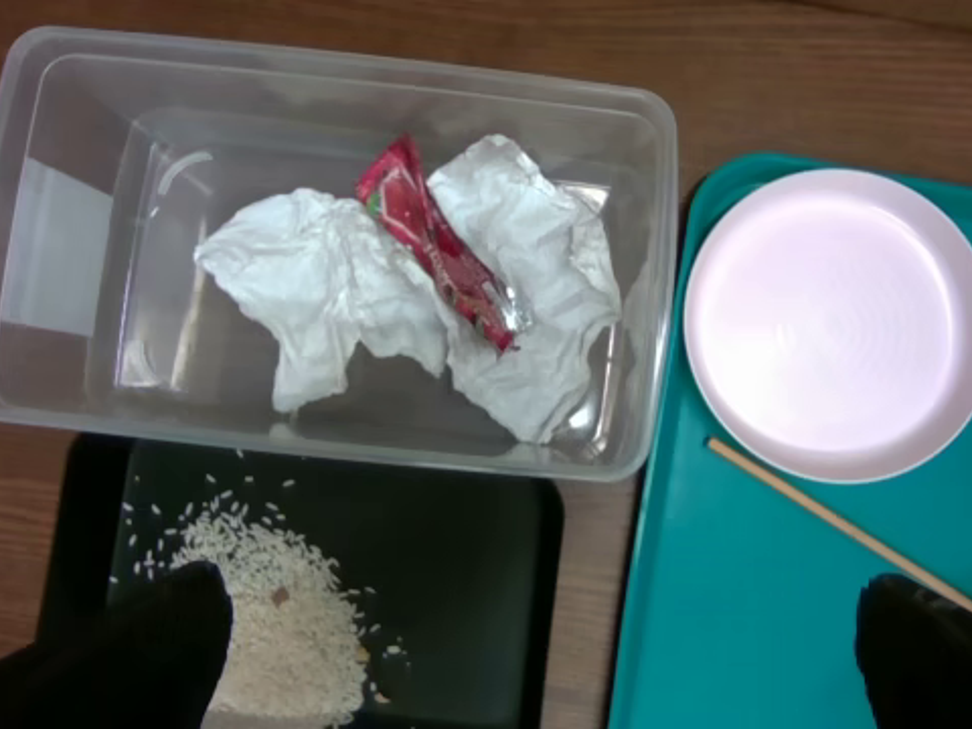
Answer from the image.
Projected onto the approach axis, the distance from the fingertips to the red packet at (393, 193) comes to 29.7 centimeters.
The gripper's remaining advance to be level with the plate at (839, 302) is 31.5 centimeters.
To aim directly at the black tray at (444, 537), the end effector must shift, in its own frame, down.
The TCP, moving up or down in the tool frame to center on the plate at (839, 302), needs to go 7.2 centimeters down.
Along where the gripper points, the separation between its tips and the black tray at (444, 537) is 23.7 centimeters.
